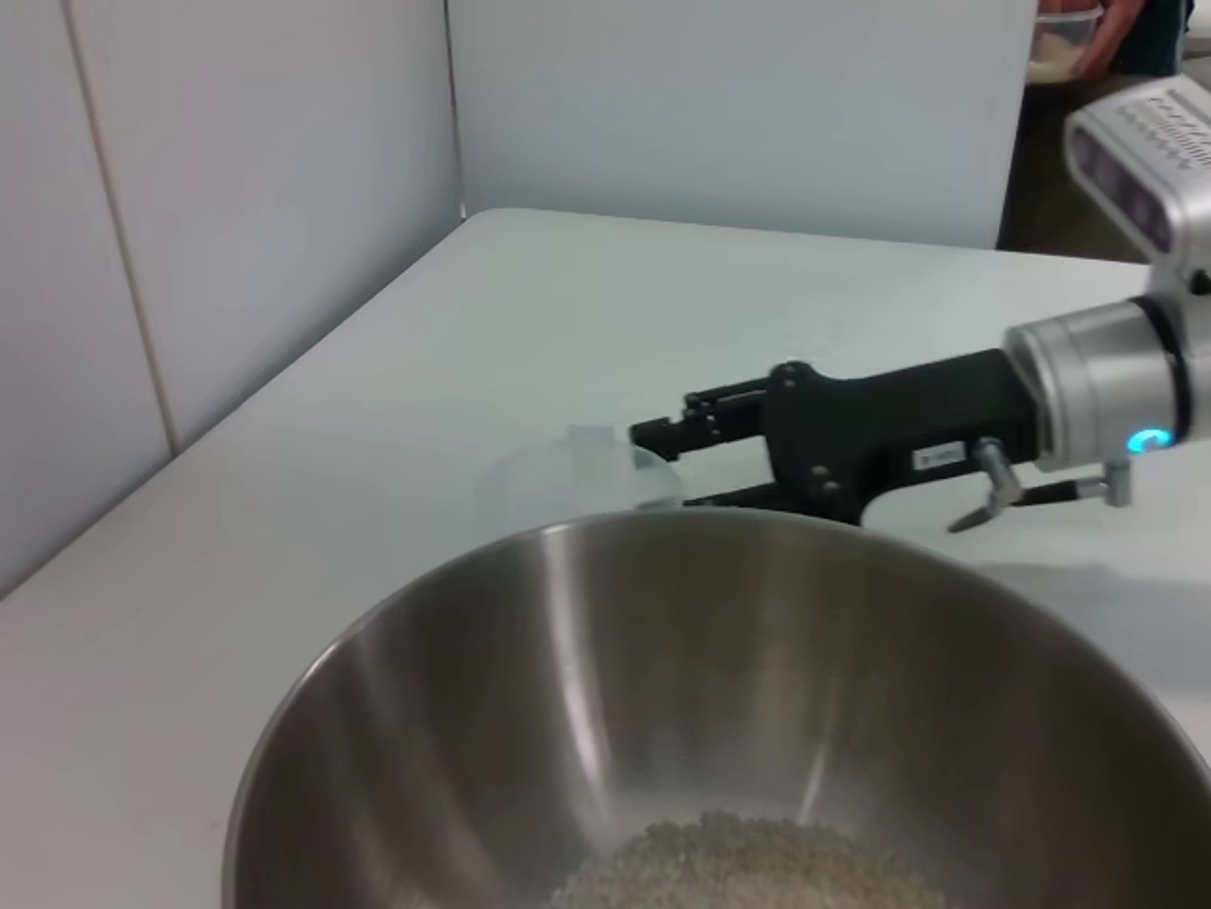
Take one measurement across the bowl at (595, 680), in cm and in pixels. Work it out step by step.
Physical size ≈ 20.8 cm
Edge pixels: (279, 709), (1160, 709)
Apparent size = 1160 - 279 = 881 px
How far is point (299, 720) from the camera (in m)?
0.280
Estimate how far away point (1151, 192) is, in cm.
34.9
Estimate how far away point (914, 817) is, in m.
0.335
